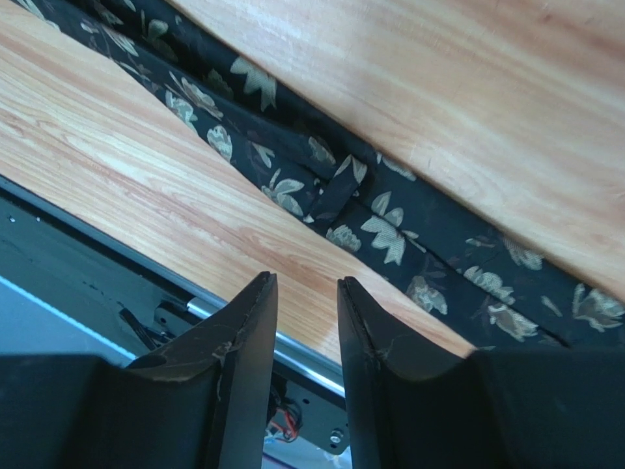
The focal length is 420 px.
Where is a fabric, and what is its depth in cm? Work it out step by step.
Position in the image: (478, 281)
Edges: (311, 229), (367, 144)
Span in the image = √((367 - 311)² + (229 - 144)²) = 102 px
Actual span ≈ 6.0 cm
Depth = focal length · actual span / span in the image = 420 · 6.0 / 102 = 24.7 cm
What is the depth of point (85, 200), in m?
0.339
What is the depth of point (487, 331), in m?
0.247
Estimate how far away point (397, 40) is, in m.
0.192
